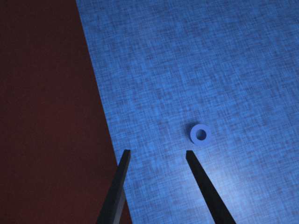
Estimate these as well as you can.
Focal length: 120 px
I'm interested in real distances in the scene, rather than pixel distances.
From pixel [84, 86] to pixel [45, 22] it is 0.80 m.
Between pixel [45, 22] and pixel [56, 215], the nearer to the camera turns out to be pixel [56, 215].
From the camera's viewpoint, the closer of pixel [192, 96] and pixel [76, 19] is pixel [192, 96].
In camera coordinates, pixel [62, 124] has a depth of 1.09 m.
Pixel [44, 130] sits 1.08 m from the camera.
